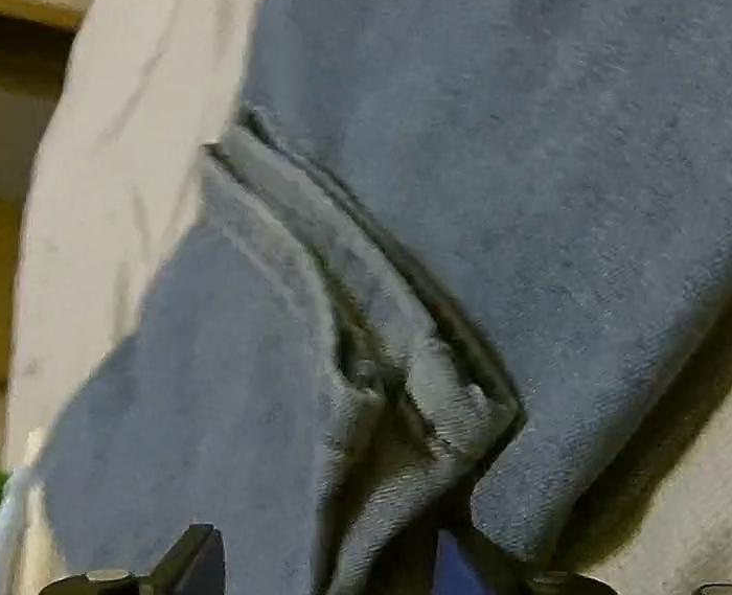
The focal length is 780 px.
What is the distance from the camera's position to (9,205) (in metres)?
2.239

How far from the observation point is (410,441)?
0.495 feet

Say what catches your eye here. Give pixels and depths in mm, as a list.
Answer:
- hems [366, 391]: 156 mm

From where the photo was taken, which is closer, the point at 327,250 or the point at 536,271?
the point at 536,271

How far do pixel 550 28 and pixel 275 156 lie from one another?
0.106 metres

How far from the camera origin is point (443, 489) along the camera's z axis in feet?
0.469

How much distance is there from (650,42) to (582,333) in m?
0.052

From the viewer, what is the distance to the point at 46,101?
111.38 inches

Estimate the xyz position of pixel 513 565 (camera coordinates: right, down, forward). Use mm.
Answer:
(22, 38, 106)

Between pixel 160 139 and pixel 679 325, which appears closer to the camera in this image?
pixel 679 325

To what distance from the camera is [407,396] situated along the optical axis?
0.152 metres

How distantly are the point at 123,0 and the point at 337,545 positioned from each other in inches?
32.04

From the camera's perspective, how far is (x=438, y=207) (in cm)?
16.7

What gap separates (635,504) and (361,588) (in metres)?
0.066

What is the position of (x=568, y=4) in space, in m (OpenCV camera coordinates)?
(0.040, -0.058, 0.141)

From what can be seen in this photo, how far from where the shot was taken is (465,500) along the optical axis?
0.468 feet

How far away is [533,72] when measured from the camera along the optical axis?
0.483 ft

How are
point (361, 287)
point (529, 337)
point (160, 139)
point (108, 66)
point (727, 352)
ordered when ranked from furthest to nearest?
point (108, 66) > point (160, 139) > point (361, 287) > point (529, 337) > point (727, 352)
